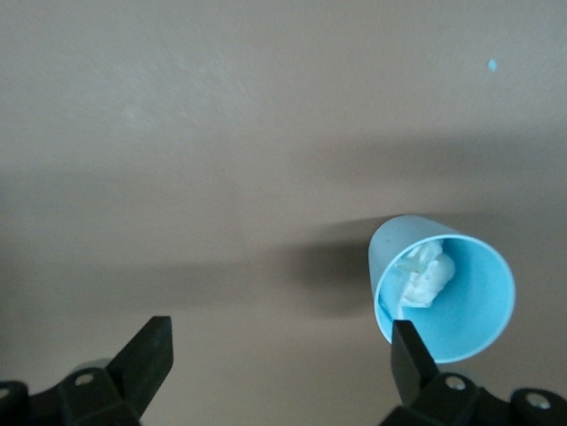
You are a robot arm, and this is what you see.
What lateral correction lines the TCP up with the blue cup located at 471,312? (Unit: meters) Right by 0.114 meters
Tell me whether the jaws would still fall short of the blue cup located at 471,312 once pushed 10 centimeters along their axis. No
